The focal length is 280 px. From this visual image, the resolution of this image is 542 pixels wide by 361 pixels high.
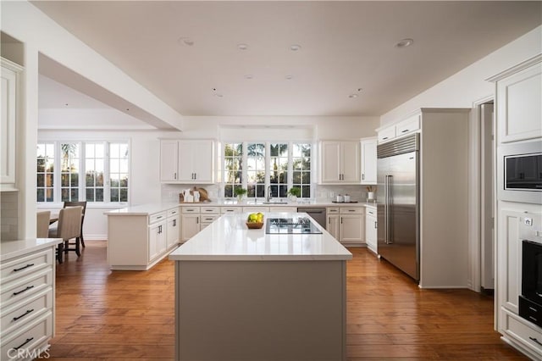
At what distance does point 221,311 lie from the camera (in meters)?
1.82

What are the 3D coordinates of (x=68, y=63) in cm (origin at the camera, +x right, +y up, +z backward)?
(-191, 110, -264)

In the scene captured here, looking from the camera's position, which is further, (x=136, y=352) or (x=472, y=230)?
(x=472, y=230)

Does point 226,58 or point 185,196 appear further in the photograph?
point 185,196

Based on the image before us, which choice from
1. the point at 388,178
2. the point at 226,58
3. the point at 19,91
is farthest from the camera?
the point at 388,178

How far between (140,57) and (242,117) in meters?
3.14

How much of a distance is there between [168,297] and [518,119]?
373 cm

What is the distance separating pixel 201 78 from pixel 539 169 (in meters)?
3.66

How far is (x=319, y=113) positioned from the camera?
19.3 feet

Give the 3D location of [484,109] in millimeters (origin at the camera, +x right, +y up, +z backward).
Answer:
(2545, 842, -3346)

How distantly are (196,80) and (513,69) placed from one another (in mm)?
3439

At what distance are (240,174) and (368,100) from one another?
10.4 ft

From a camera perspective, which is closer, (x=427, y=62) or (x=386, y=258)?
(x=427, y=62)

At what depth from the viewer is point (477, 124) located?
3.41 m

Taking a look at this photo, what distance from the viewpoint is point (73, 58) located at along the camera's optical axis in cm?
271

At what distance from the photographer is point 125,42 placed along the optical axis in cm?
284

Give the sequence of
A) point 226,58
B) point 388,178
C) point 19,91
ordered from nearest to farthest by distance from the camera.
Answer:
point 19,91, point 226,58, point 388,178

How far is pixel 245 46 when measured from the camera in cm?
292

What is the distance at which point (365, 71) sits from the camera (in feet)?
11.9

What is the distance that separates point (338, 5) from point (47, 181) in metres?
7.07

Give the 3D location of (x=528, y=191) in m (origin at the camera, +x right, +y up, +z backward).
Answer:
(1.91, -0.08, -2.08)

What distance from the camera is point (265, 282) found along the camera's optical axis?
1.84m

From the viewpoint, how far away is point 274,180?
6.50 meters
